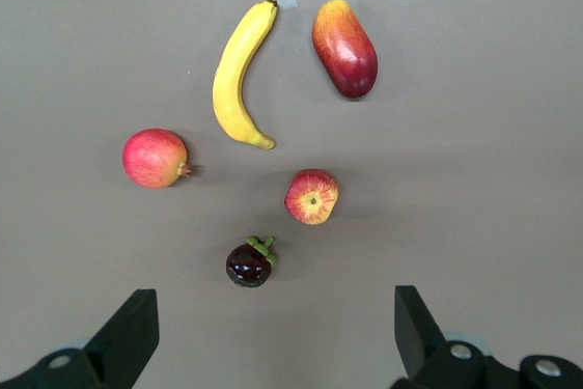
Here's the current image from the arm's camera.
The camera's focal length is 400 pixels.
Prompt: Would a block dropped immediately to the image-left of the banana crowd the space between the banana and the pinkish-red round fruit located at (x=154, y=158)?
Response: yes

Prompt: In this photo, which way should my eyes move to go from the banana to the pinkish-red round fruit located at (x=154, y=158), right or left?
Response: left

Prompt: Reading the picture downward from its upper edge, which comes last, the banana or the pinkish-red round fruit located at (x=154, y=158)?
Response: the pinkish-red round fruit

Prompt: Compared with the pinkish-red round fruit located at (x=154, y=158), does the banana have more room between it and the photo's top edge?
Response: no

